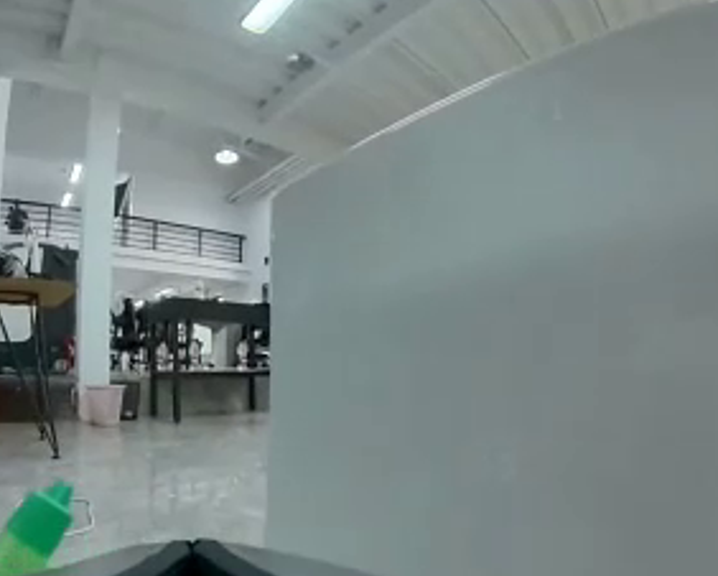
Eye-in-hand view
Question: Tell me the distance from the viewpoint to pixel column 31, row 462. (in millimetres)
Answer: I'd say 990 mm.

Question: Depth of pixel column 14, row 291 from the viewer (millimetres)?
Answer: 1114 mm, roughly.

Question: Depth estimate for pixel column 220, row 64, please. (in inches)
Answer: Roughly 118.6 in from the viewpoint.

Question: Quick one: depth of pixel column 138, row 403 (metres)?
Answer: About 2.311 m from the camera.

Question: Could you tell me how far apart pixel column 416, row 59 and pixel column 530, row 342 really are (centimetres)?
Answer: I'd say 377.4 cm.

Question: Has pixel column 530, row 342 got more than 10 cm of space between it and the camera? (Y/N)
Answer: Y

